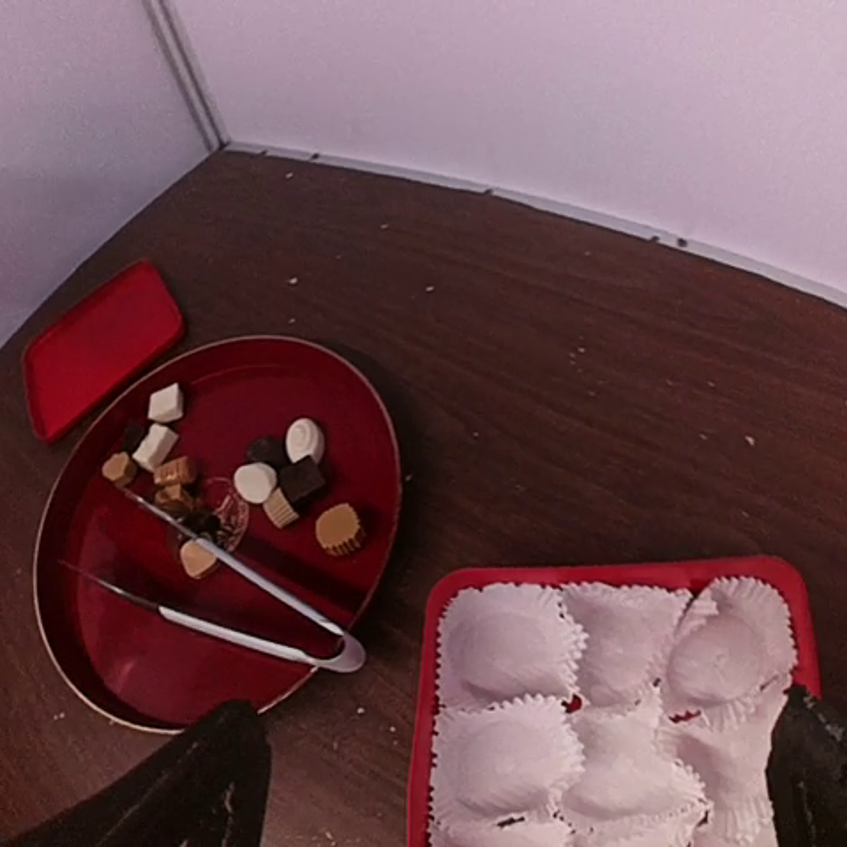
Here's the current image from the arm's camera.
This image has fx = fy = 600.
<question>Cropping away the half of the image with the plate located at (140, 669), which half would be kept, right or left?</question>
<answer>right</answer>
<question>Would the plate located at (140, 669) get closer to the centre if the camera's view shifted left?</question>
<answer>yes</answer>
